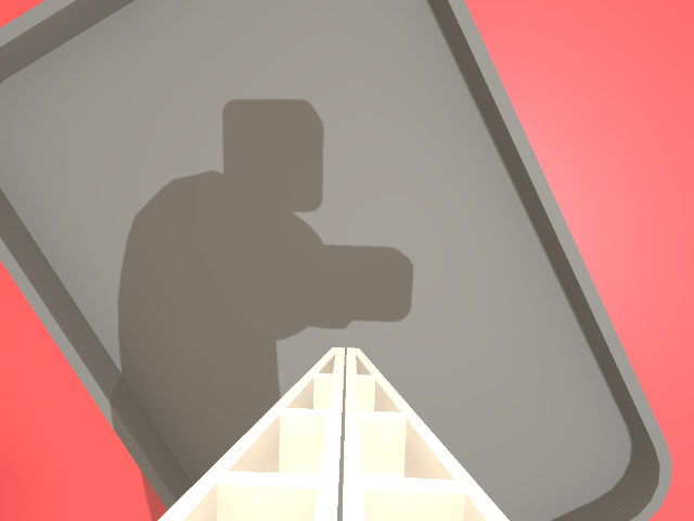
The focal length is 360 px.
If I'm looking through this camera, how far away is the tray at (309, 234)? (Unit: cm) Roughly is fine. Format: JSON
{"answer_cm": 16}
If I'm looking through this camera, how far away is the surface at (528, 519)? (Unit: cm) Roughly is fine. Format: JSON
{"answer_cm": 18}
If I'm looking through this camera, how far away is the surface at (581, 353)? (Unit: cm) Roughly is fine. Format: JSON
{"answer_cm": 16}
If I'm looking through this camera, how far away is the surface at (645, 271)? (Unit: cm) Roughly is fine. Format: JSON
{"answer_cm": 16}
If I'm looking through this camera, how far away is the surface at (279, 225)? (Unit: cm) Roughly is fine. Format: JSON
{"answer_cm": 16}
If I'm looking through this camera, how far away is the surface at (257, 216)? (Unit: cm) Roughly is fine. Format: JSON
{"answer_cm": 16}
